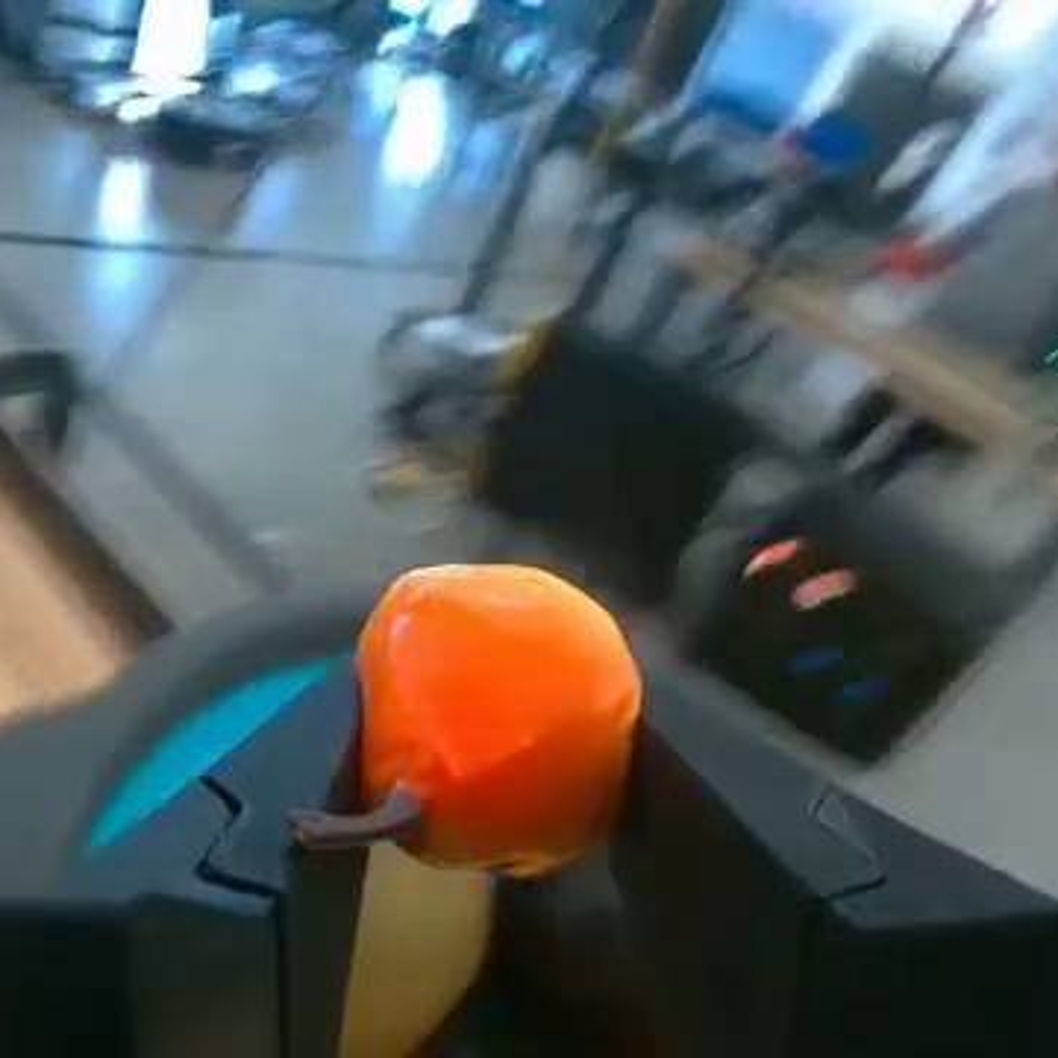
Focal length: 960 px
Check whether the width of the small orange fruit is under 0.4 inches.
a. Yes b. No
b.
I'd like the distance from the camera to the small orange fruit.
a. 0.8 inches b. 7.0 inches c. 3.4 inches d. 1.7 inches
c.
